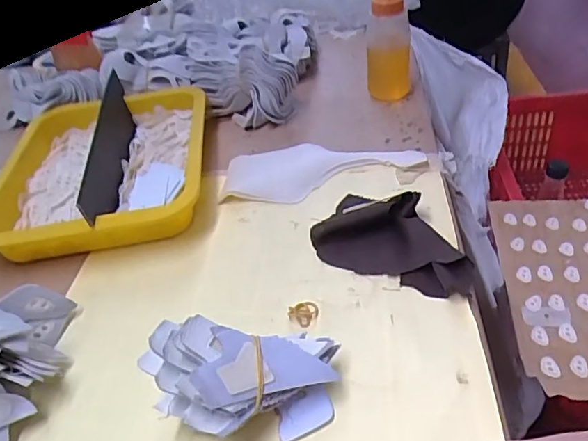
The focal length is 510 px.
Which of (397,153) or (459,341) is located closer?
(459,341)

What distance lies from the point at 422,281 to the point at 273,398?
143 millimetres

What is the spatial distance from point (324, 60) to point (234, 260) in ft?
1.352

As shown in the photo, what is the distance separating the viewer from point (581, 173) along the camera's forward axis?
1056 millimetres

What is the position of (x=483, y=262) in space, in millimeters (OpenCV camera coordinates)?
(219, 49, 582)

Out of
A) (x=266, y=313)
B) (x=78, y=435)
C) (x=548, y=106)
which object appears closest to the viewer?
(x=78, y=435)

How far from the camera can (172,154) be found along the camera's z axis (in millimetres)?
537

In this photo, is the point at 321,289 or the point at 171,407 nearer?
the point at 171,407

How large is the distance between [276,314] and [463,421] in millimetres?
148

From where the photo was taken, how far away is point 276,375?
303 mm

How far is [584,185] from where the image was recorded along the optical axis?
3.374 ft

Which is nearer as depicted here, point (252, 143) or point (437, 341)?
point (437, 341)

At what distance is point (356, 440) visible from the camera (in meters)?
0.297

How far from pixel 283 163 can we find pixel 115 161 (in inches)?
6.78

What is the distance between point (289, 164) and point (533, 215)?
0.408 m

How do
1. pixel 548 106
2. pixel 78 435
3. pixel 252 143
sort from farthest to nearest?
1. pixel 548 106
2. pixel 252 143
3. pixel 78 435

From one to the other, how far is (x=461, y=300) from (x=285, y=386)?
0.141m

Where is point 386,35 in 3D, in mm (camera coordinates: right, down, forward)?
(104, -208, 570)

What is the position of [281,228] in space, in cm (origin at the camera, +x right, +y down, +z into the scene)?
(-1.1, 0.7, 45.0)

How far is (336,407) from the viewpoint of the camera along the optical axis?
315 mm

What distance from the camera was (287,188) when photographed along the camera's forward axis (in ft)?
1.588

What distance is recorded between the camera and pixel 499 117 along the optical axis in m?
0.788

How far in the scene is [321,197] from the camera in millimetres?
477
